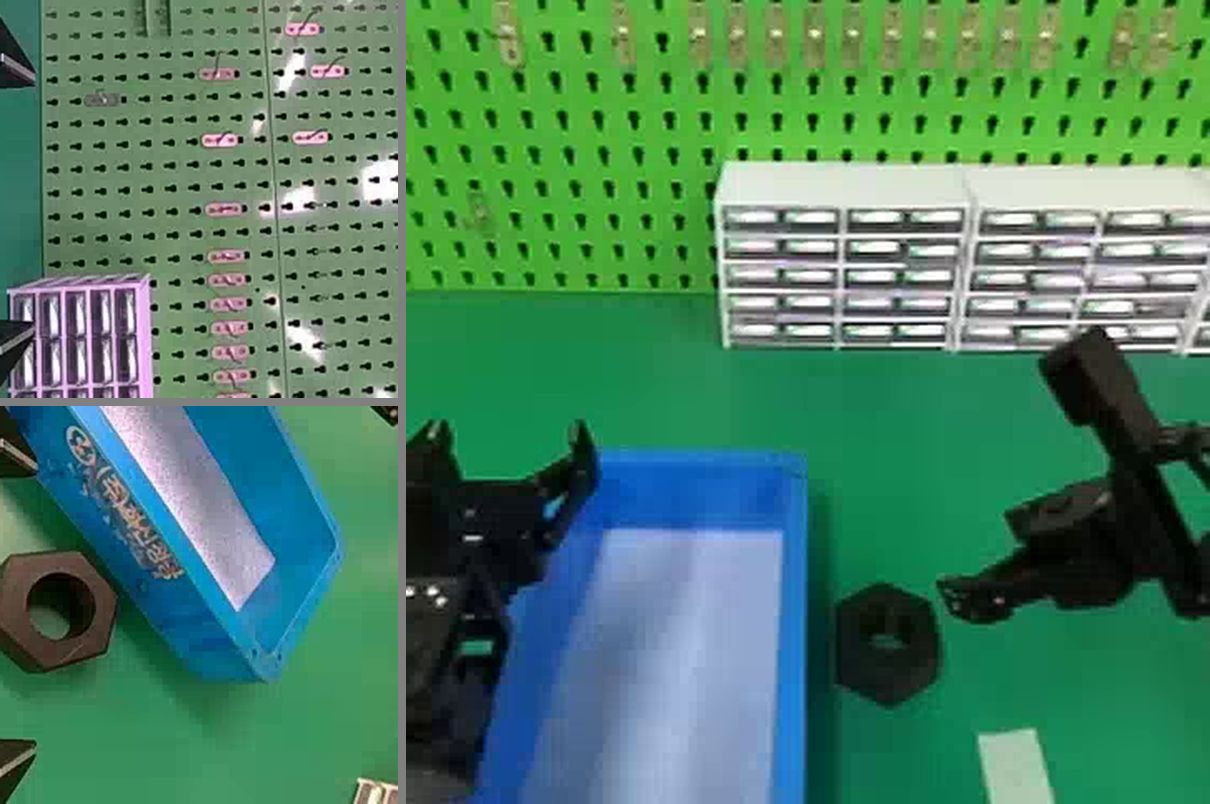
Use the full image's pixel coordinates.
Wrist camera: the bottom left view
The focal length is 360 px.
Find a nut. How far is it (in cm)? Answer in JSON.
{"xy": [7, 605], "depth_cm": 23.9}
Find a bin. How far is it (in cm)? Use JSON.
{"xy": [188, 625], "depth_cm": 33.6}
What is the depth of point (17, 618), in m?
0.24
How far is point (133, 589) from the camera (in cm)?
34.7
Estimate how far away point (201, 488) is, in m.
0.43
